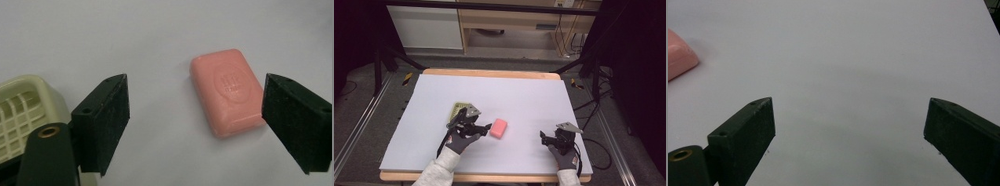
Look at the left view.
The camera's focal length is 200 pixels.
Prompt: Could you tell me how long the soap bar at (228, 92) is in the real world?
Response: 0.076 m

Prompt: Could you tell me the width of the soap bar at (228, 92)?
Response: 0.054 m

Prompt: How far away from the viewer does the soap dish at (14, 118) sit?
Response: 0.167 m

